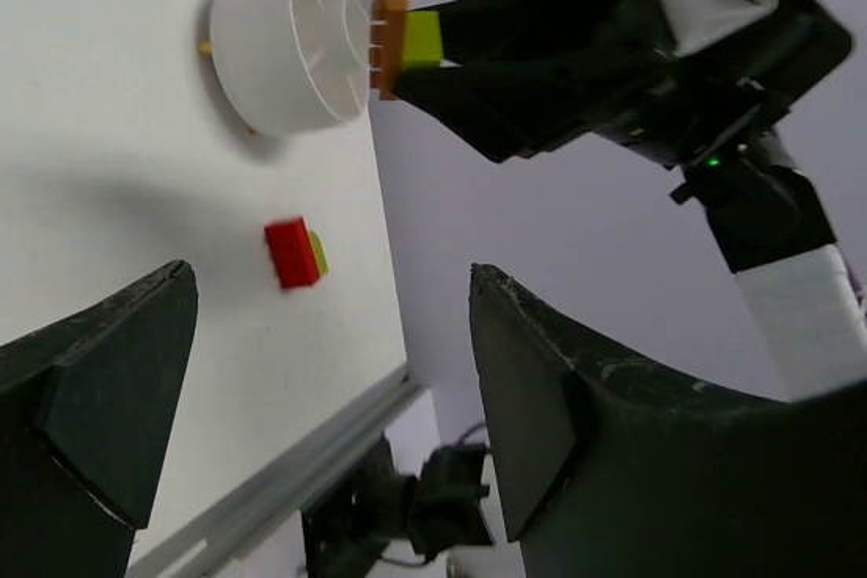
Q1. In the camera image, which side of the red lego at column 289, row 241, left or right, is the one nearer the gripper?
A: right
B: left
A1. A

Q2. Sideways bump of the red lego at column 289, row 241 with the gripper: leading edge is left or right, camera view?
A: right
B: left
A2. B

